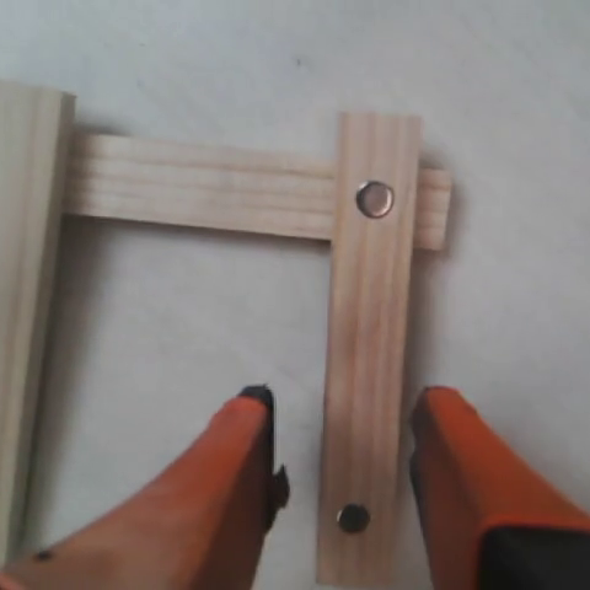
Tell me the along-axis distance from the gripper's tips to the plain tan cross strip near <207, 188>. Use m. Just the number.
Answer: 0.029
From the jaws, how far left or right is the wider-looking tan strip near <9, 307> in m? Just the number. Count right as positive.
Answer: -0.072
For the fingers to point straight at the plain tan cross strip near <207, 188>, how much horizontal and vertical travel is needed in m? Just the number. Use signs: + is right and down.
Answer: (-0.031, -0.042)
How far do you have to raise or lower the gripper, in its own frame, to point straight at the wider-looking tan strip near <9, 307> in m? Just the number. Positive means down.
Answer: -0.018
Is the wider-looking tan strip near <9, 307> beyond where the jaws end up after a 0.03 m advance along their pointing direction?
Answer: nope
